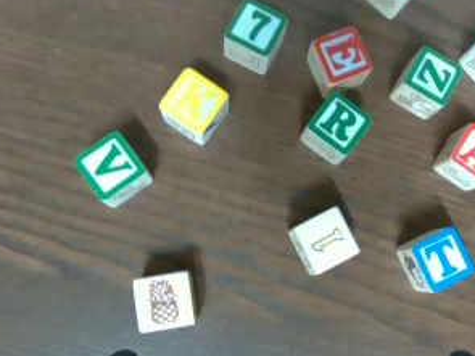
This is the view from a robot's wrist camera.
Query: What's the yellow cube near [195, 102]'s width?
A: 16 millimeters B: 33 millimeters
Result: B: 33 millimeters
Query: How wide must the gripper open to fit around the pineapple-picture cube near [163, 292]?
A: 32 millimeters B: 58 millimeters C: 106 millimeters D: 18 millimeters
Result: A: 32 millimeters
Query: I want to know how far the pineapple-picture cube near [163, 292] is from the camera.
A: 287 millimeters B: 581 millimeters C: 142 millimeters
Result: A: 287 millimeters
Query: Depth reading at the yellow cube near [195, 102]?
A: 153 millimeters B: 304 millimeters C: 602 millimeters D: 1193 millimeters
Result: B: 304 millimeters
